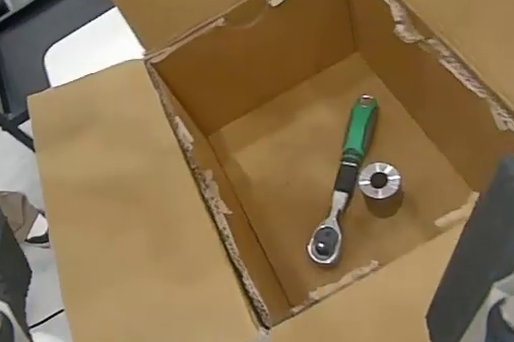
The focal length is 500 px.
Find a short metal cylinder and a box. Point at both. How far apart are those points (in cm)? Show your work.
Short metal cylinder: pixel (378, 180), depth ≈ 48.2 cm
Box: pixel (495, 23), depth ≈ 36.4 cm
Offset in the image plane ≈ 14.0 cm
Depth offset = 48.2 - 36.4 = 11.8 cm
Distance = √(offset in the image plane² + depth offset²) = √(14.0² + 11.8²) = 18.3 cm
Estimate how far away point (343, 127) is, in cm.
56.2
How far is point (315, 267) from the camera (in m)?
0.50
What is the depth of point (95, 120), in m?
0.44
